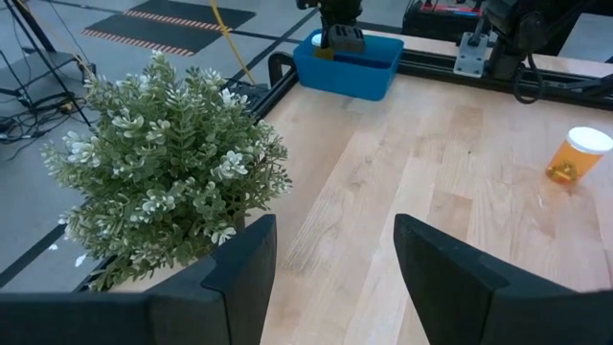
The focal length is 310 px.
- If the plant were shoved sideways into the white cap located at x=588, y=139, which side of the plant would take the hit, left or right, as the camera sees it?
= right
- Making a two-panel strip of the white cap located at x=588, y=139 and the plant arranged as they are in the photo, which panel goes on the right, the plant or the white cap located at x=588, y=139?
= the white cap
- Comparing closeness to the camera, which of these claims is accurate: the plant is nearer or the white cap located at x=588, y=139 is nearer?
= the plant is nearer
